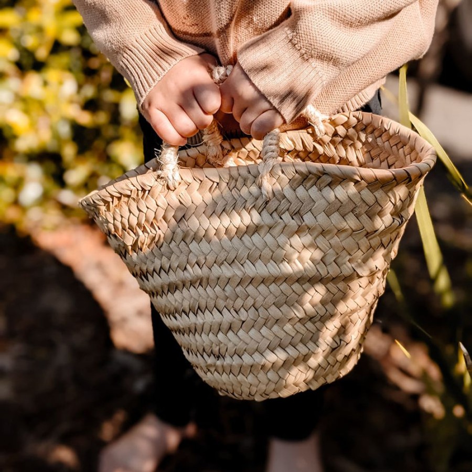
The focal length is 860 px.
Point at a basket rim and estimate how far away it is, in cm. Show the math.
Pixel: (291, 166)
Endpoints: (79, 203), (433, 148)
Size in the image = sqrt((433 - 79)^2 + (203 - 148)^2) = 358 px
Physical size ≈ 26.0 cm
Depth = focal length * physical size / size in the image = 860 * 26.0 / 358 = 62.5 cm
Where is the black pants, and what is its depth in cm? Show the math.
Pixel: (192, 386)
Endpoints: (139, 116), (270, 436)
Size in the image = sqrt((270 - 139)^2 + (436 - 116)^2) = 346 px
Physical size ≈ 34.1 cm
Depth = focal length * physical size / size in the image = 860 * 34.1 / 346 = 84.8 cm
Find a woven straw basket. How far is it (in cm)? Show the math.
Pixel: (269, 248)
Endpoints: (154, 301), (435, 159)
Size in the image = sqrt((435 - 154)^2 + (301 - 159)^2) = 315 px
Physical size ≈ 23.7 cm
Depth = focal length * physical size / size in the image = 860 * 23.7 / 315 = 64.7 cm
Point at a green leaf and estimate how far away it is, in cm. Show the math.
Pixel: (426, 218)
Endpoints: (400, 70), (444, 307)
Size in the image = sqrt((444 - 400)^2 + (307 - 70)^2) = 241 px
Physical size ≈ 20.5 cm
Depth = focal length * physical size / size in the image = 860 * 20.5 / 241 = 73.2 cm
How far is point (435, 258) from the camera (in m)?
0.723
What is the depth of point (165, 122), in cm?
65.6
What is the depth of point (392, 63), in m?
0.669
